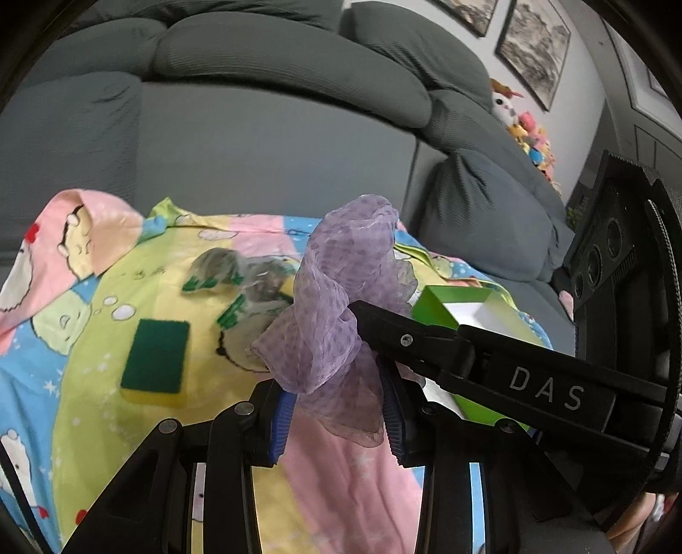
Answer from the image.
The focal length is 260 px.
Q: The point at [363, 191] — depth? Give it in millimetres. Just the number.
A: 666
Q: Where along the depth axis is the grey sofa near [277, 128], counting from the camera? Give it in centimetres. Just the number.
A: 50.5
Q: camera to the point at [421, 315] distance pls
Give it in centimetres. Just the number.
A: 35.0
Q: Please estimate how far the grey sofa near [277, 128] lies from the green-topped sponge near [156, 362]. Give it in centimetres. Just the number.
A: 53.6
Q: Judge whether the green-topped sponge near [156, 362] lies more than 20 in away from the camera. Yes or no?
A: no
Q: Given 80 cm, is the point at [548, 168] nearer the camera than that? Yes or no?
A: no
